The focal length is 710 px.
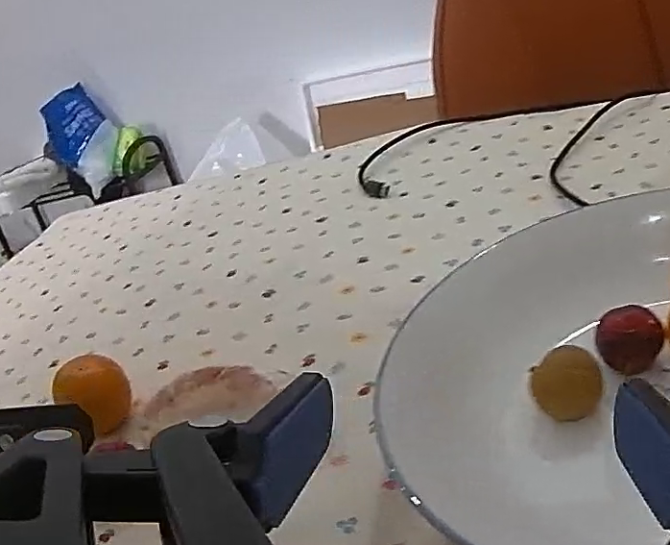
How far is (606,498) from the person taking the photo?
0.204 metres

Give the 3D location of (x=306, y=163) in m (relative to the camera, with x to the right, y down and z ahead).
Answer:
(-0.024, -0.088, 0.584)

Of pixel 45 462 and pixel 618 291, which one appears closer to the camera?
pixel 45 462

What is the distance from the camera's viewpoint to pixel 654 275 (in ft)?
0.910

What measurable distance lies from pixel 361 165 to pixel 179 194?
0.596ft

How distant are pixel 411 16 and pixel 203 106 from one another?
643 mm

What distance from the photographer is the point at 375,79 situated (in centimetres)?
177.2

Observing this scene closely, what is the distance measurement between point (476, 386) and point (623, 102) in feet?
1.160

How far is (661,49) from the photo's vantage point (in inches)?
25.11

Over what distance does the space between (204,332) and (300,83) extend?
1.556 meters

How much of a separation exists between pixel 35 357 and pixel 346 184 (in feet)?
0.824

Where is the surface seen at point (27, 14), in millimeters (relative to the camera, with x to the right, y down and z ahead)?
(-985, -759, 1984)

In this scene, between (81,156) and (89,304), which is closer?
(89,304)

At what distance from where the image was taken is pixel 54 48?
2013 mm

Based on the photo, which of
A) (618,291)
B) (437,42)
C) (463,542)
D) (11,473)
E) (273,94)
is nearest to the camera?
(11,473)

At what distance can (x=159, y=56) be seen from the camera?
1929 millimetres

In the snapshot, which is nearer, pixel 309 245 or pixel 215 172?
pixel 309 245

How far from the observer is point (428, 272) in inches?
14.58

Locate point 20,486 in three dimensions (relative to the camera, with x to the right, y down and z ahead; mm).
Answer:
(-42, 28, 84)

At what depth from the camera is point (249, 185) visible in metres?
0.590

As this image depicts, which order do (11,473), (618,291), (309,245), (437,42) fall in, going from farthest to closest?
(437,42) > (309,245) > (618,291) > (11,473)

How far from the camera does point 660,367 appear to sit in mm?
244

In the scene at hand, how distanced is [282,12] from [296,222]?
143.8cm
